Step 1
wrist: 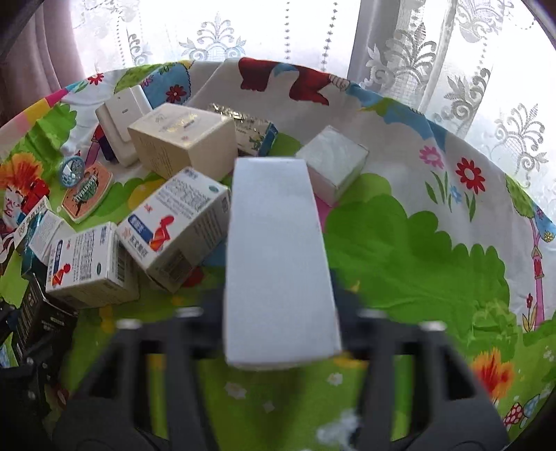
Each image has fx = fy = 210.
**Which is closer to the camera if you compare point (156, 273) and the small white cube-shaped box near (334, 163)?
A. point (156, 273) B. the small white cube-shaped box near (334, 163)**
A. point (156, 273)

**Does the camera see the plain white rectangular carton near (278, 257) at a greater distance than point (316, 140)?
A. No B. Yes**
A. No

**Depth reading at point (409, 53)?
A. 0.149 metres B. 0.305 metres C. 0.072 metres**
A. 0.149 metres

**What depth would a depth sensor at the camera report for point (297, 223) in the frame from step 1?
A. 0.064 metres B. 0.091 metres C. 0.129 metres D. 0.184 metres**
B. 0.091 metres

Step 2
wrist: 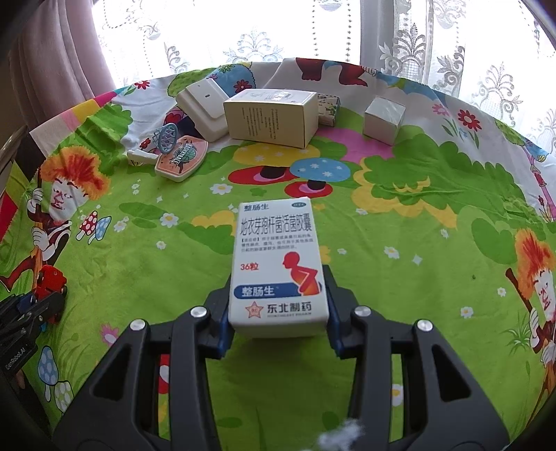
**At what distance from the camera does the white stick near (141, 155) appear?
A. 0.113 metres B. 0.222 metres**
B. 0.222 metres

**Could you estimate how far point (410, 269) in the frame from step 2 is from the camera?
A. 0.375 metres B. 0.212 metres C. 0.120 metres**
C. 0.120 metres

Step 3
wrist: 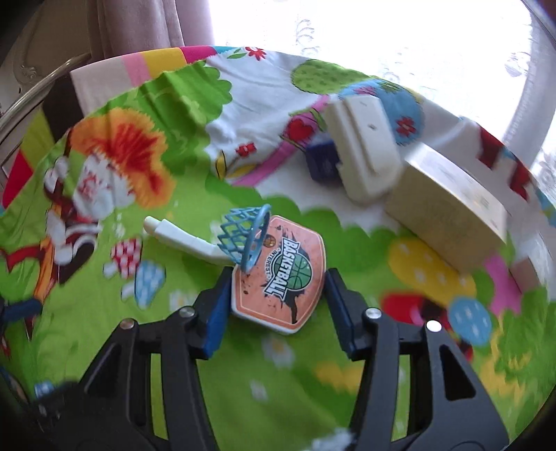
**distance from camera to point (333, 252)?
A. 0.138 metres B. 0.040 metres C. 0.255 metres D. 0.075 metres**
A. 0.138 metres

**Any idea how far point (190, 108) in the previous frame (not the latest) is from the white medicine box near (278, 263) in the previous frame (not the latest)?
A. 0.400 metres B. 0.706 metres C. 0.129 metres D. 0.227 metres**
D. 0.227 metres

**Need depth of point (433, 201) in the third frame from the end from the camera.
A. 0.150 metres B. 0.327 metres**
A. 0.150 metres

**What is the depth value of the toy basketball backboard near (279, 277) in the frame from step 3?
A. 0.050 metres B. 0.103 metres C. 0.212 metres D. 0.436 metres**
B. 0.103 metres

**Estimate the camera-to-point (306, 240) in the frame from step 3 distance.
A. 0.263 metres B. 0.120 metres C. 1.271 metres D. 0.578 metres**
B. 0.120 metres

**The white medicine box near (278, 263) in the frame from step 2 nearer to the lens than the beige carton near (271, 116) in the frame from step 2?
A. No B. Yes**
B. Yes

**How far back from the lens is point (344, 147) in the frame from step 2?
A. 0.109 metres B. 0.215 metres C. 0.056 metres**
B. 0.215 metres

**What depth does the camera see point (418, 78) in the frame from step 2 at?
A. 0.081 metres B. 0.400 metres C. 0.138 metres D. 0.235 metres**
D. 0.235 metres

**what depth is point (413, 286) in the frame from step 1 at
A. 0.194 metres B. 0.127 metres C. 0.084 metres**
B. 0.127 metres

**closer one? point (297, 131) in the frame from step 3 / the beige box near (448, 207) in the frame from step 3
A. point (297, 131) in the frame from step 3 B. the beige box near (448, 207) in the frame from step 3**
B. the beige box near (448, 207) in the frame from step 3

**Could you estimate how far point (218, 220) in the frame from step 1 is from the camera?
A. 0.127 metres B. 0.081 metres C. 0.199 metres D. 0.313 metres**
A. 0.127 metres

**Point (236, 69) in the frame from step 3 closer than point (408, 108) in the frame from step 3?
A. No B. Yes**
A. No

